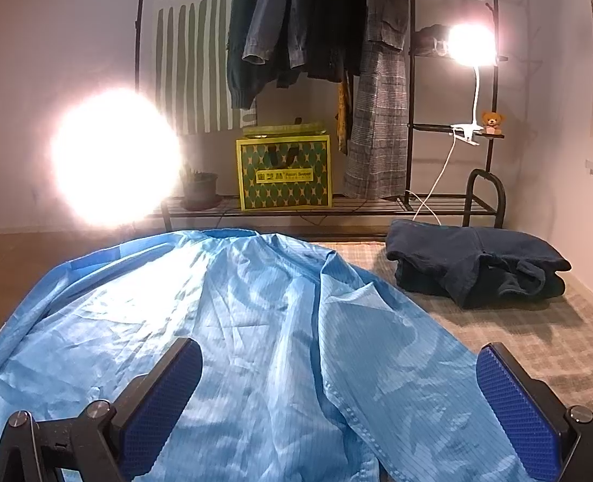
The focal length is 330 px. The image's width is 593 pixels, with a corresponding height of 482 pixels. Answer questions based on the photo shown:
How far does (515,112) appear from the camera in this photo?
1.327 metres

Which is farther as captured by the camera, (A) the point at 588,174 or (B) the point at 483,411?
(A) the point at 588,174

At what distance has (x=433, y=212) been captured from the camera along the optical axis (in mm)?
1240

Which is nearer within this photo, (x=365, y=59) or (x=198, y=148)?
(x=365, y=59)

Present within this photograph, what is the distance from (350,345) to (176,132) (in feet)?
3.705

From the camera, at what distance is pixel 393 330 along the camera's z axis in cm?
44.9

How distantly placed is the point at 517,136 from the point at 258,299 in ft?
5.187

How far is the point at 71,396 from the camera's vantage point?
1.105 feet

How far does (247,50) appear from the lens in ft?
2.839

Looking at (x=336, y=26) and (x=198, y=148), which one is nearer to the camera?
(x=336, y=26)

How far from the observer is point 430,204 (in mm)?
1337

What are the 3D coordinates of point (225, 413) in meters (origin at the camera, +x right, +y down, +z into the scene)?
(-0.083, 0.190, 0.329)

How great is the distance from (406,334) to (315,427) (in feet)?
0.698

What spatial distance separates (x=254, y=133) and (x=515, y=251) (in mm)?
984

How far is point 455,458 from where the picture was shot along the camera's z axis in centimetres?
25.5

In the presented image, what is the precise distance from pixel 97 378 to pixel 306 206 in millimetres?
979

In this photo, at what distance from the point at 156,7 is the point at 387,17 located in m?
0.898

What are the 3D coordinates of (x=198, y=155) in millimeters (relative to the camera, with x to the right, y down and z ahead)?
(-415, -353, 1328)

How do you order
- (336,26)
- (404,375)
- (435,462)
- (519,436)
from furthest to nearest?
1. (336,26)
2. (404,375)
3. (435,462)
4. (519,436)

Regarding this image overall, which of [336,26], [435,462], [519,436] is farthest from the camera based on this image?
[336,26]

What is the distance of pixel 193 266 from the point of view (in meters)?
0.667

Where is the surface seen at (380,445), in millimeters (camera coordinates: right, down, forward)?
(78, 207, 282)

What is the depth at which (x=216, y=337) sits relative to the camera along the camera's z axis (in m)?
0.461
